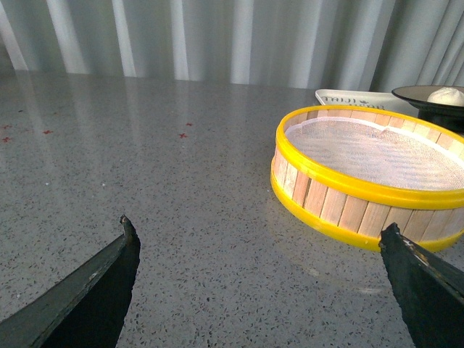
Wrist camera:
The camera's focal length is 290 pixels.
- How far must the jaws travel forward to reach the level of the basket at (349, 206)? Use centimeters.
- around 12.8 cm
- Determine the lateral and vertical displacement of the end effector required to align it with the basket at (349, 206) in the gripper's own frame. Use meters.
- 0.094 m to the right / 0.078 m down
